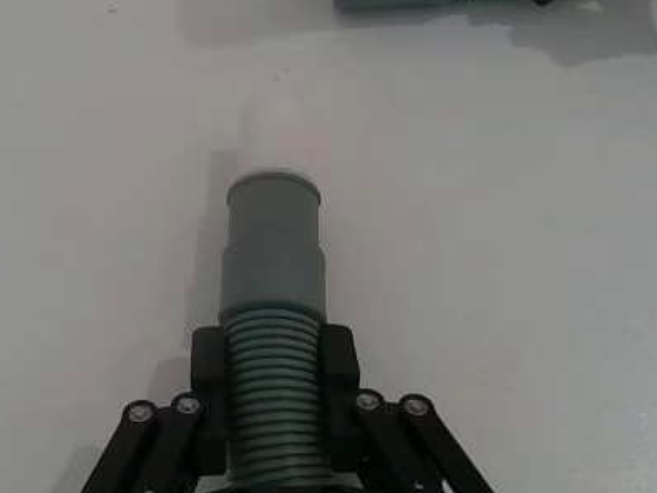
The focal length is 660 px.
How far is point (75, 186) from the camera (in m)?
0.219
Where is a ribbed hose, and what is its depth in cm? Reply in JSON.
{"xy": [274, 392], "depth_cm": 15.2}
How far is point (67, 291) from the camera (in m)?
0.201
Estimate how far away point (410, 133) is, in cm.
21.9
